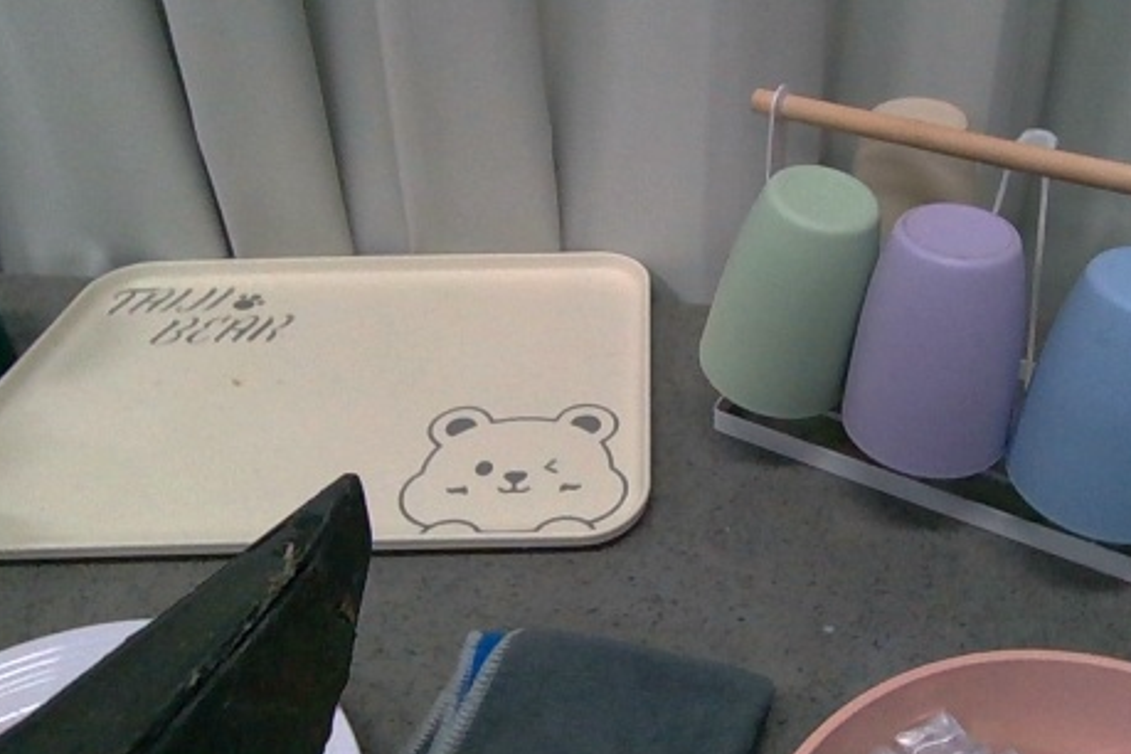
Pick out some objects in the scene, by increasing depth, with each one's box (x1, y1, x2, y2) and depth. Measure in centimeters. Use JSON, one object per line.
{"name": "purple cup", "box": [843, 205, 1028, 478], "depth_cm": 42.0}
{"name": "green cup", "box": [700, 165, 880, 419], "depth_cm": 45.4}
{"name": "beige cup", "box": [853, 96, 978, 239], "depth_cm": 51.8}

